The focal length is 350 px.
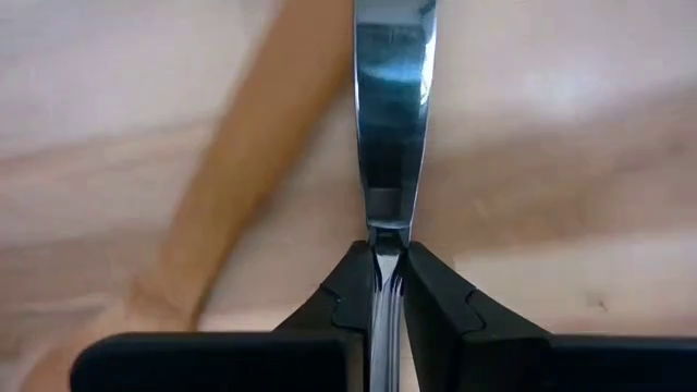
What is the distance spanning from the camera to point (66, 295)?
0.419 ft

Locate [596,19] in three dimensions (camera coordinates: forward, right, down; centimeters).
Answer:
(8.4, 5.9, -4.3)

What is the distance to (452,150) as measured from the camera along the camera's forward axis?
0.10 m

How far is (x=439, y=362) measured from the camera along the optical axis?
6.3 cm

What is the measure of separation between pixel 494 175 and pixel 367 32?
0.05m

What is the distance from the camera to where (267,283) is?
11.9 cm

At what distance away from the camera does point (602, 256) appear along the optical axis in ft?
0.35

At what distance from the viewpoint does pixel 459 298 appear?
6.8 cm

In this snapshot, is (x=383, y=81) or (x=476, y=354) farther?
(x=383, y=81)

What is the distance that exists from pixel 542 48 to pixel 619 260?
0.07m

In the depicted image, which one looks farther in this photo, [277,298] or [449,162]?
[277,298]

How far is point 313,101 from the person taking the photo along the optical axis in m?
0.09

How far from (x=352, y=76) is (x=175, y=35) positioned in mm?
50

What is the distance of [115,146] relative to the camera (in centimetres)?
10.7

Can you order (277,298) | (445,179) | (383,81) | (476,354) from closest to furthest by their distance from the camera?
(476,354) → (383,81) → (445,179) → (277,298)

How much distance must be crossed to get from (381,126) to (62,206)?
0.11 metres

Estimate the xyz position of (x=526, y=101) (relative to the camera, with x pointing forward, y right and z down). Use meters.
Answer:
(0.091, 0.046, -0.025)

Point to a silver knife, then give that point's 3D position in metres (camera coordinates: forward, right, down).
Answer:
(389, 109), at (0.081, 0.009, -0.021)
